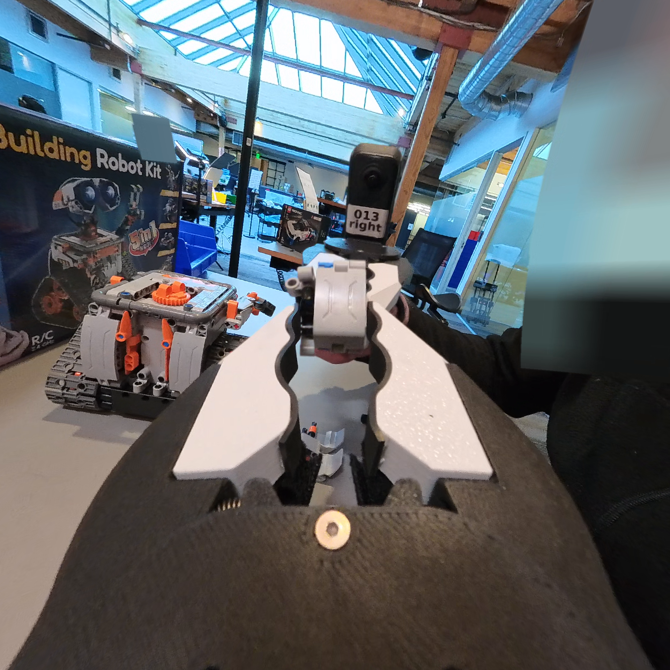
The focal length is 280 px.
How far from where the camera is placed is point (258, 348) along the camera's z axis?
10.1 centimetres

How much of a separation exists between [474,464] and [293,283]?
0.110 m

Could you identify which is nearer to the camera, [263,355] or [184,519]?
[184,519]

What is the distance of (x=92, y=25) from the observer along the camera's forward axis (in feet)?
15.133

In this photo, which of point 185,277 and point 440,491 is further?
point 185,277

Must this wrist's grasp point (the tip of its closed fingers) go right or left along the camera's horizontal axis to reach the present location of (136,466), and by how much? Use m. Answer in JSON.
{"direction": "left", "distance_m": 0.045}

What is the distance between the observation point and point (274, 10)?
450.2cm

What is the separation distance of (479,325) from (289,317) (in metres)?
4.512

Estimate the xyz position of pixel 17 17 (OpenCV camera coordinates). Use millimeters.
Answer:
(-5006, -4995, 4429)

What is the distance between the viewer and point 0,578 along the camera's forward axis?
0.147 m

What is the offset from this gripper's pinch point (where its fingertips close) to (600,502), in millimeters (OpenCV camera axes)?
(203, 144, 63)

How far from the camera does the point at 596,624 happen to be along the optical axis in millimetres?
42

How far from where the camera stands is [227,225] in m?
4.172

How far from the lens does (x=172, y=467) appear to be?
0.063m

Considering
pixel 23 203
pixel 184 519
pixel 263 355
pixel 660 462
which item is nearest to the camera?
pixel 184 519

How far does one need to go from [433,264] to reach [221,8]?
6.089 metres

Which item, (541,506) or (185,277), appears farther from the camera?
(185,277)

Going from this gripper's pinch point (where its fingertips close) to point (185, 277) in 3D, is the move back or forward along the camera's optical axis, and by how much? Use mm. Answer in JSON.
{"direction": "forward", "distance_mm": 134}

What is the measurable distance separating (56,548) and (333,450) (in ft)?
0.633

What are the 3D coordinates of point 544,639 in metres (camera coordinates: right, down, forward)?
(0.028, 0.041, 0.038)

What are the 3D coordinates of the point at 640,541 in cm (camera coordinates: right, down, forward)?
(19.9, 13.4, 18.3)

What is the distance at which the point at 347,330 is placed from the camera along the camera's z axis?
13.1 cm

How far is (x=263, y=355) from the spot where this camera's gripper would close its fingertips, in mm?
64

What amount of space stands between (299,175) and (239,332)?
77.81 inches

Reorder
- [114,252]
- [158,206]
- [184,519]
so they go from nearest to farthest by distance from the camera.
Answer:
[184,519] → [114,252] → [158,206]

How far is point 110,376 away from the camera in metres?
0.226
